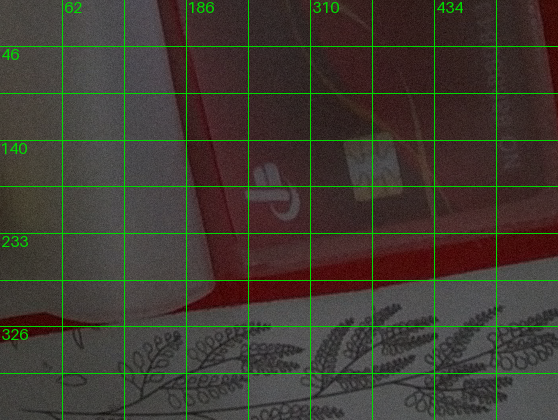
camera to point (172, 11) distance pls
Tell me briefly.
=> It's roughly 106 mm from the lens.
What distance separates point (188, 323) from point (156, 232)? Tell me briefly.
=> It's about 23 mm.
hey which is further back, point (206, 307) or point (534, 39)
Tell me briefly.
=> point (206, 307)
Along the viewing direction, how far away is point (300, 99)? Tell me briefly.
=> Close to 105 mm.
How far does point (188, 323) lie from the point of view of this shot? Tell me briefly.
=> Close to 127 mm.
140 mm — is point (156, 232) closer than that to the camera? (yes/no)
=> yes
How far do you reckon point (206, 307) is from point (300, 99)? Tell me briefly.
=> Somewhere around 46 mm.
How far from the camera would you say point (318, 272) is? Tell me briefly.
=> I'd say 115 mm.
